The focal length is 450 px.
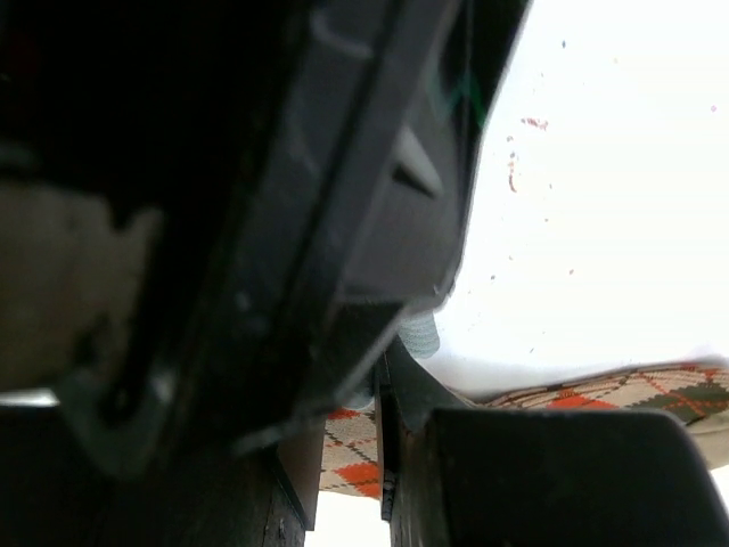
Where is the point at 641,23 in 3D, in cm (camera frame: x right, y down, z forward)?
(7.4, -6.9, 12.3)

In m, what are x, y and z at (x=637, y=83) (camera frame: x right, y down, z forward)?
(0.079, -0.056, 0.132)

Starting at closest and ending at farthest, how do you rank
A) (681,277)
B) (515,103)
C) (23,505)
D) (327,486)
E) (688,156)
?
(23,505)
(515,103)
(688,156)
(681,277)
(327,486)

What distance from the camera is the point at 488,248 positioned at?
157 mm

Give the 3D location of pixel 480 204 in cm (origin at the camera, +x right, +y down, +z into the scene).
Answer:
(3.5, -2.2, 14.6)

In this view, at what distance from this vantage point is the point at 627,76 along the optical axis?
0.131m

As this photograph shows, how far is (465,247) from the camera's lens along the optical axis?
0.152 metres

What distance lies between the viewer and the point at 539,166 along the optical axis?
14.2 centimetres

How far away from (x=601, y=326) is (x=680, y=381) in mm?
54

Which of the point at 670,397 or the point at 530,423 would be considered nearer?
the point at 530,423

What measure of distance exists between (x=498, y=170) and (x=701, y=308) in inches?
5.01

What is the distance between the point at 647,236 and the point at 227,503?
16.9 centimetres

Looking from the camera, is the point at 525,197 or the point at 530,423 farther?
the point at 525,197

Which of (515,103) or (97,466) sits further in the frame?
(515,103)

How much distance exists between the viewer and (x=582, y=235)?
16.1 centimetres

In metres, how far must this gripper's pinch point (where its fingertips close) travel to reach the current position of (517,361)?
0.083

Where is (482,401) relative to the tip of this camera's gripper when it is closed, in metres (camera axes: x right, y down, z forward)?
(0.055, 0.041, 0.055)

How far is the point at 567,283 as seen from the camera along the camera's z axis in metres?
0.172

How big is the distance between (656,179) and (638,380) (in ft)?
0.324

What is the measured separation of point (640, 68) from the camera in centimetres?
13.0

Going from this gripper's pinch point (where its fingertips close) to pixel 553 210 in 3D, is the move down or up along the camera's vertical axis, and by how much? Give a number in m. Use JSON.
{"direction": "up", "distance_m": 0.039}

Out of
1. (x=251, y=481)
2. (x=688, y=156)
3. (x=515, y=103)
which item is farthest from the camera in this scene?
(x=688, y=156)

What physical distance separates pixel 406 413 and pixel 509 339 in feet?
0.397

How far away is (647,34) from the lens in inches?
4.92

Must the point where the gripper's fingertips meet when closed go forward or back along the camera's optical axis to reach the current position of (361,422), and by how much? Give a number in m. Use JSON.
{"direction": "forward", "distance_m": 0.035}

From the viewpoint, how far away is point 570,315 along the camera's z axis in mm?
183
